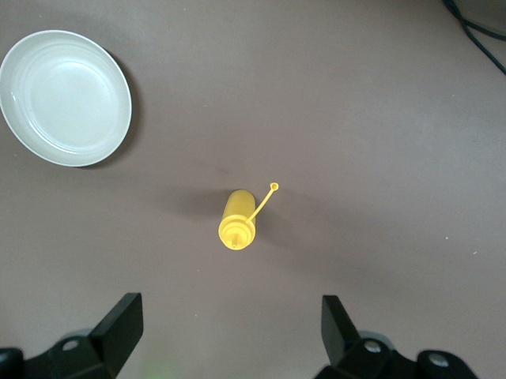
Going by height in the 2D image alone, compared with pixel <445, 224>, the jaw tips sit lower.
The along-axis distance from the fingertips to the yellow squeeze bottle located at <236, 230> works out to 0.218 metres.
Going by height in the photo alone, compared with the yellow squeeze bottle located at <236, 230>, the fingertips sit lower.
